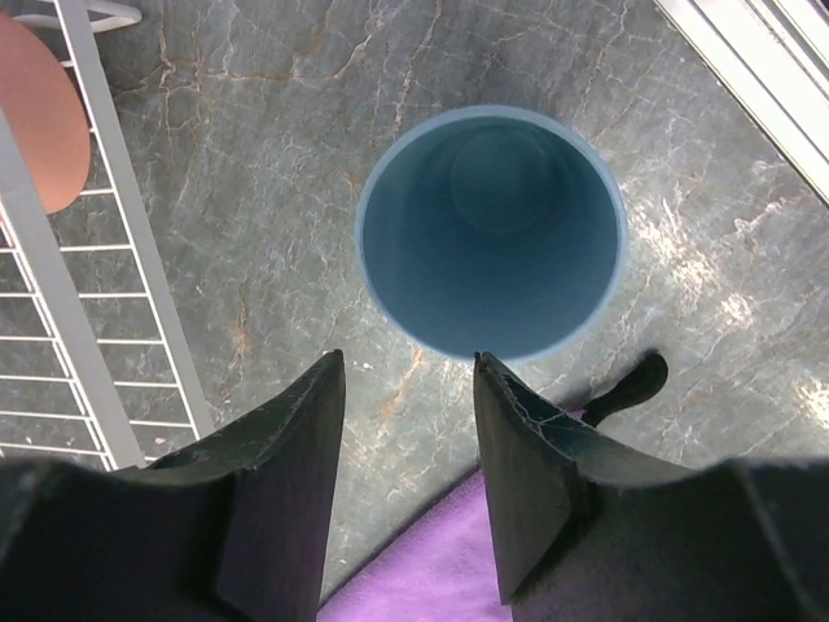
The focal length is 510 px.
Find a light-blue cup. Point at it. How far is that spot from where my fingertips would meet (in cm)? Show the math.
Where the fingertips would meet: at (408, 369), depth ~ 14.9 cm
Light-blue cup: at (494, 226), depth ~ 24.6 cm
Ahead = object depth - fingertip depth = 24.6 - 14.9 = 9.7 cm
Right of the fingertips ~ 4.1 cm
Down from the fingertips ~ -5.9 cm
Distance = sqrt(ahead**2 + right**2 + down**2) = sqrt(9.7**2 + 4.1**2 + (-5.9)**2) = 12.1 cm
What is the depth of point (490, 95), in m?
0.225
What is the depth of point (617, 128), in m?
0.220
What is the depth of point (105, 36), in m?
0.249
